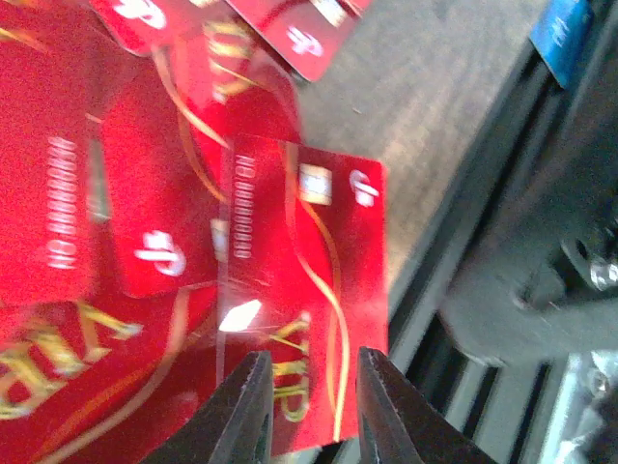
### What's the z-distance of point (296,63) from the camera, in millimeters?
113 mm

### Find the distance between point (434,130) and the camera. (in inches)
5.7 in

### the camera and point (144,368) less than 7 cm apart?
nope

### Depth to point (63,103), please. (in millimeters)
80 mm

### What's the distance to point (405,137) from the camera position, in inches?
5.4 in

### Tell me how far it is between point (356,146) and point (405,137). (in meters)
0.023 m

